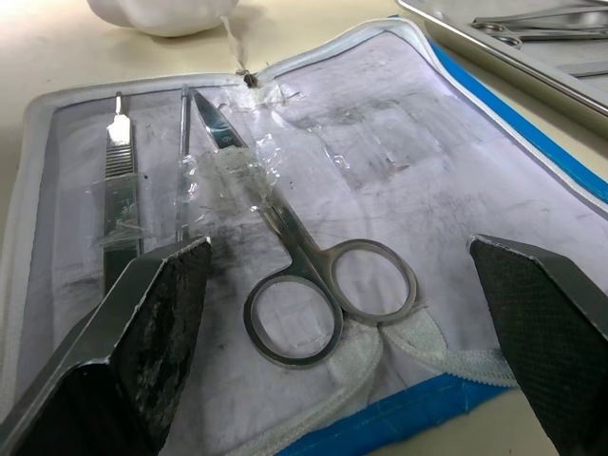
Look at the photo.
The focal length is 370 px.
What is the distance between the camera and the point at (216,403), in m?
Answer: Approximately 0.081 m
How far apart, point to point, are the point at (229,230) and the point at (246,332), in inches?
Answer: Approximately 1.3 in
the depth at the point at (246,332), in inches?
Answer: Approximately 3.6 in
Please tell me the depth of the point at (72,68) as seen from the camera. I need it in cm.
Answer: Approximately 19.2 cm
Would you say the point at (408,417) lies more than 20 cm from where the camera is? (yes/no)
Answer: No
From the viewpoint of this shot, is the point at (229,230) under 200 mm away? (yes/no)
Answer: Yes
